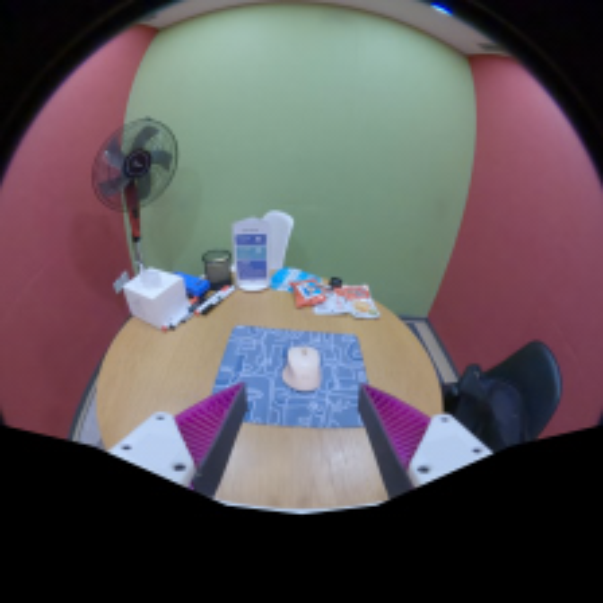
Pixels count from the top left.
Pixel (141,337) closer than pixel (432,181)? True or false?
True
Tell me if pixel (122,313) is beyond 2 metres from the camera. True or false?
False
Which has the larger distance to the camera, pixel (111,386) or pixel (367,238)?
I think pixel (367,238).
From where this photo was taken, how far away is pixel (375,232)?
About 1.43 metres.
